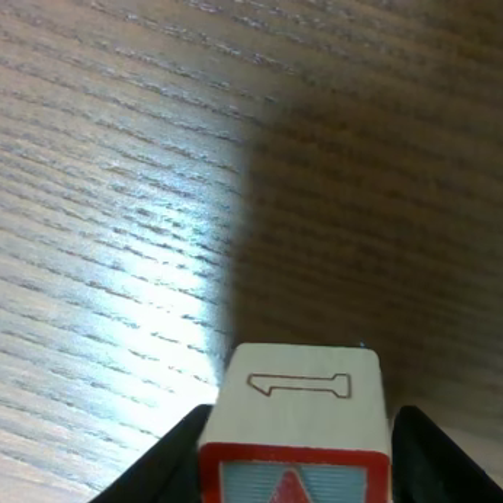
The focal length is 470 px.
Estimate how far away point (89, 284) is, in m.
0.096
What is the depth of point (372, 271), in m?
0.091
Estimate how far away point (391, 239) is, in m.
0.088
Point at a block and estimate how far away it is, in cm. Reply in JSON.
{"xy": [294, 441], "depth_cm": 7.2}
